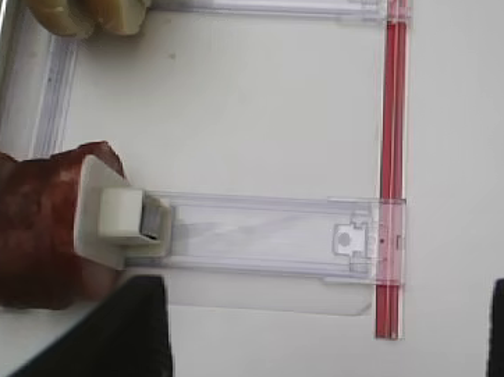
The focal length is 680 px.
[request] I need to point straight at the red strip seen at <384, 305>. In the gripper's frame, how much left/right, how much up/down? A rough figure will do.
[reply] 0.02 m to the right, 0.10 m down
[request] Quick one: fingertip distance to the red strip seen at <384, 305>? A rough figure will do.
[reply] about 0.18 m
